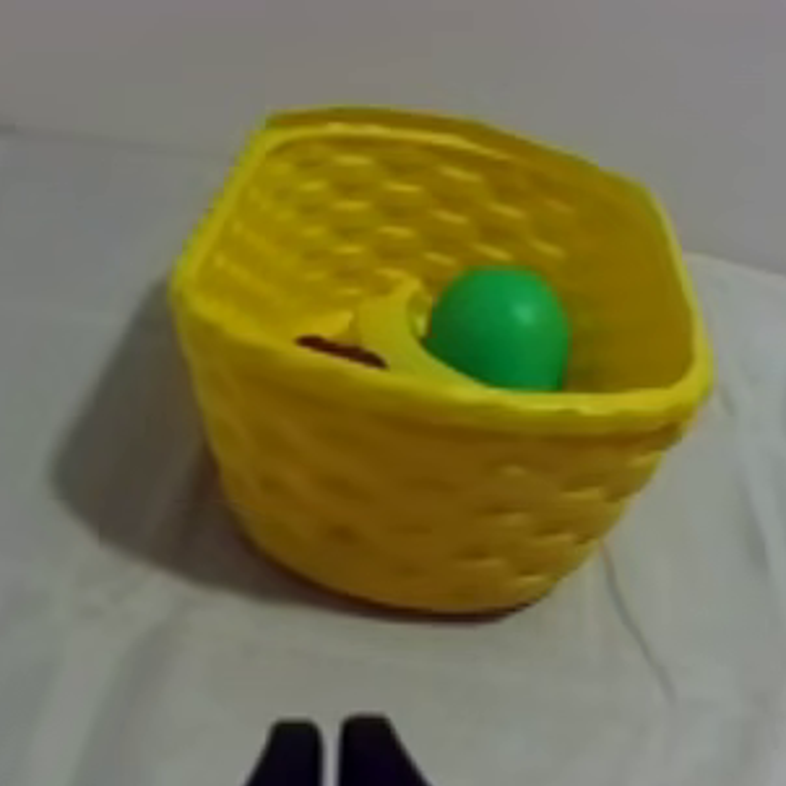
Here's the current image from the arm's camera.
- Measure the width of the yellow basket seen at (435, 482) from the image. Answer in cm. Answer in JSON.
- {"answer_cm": 18.4}
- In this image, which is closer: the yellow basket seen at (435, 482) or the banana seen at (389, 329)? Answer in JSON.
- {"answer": "yellow basket"}
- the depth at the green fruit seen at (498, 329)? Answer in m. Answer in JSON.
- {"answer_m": 0.439}
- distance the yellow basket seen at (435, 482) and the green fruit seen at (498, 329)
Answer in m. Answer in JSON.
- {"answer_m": 0.144}
